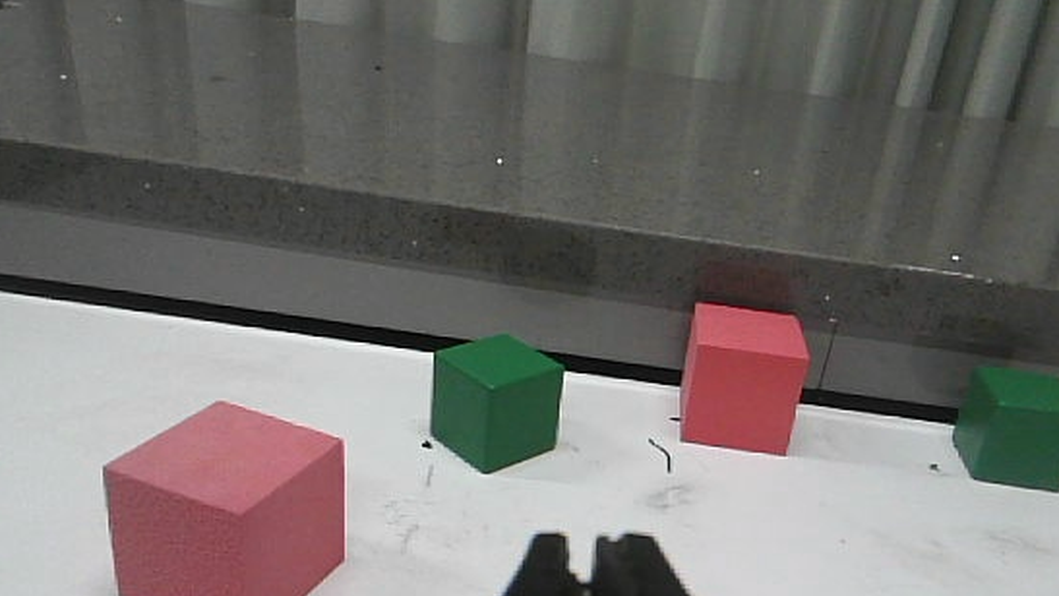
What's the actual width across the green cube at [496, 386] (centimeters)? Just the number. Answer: 6.4
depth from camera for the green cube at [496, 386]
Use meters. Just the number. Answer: 0.452
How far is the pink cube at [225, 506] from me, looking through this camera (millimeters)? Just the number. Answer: 323
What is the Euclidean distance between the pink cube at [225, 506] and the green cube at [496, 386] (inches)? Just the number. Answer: 6.1
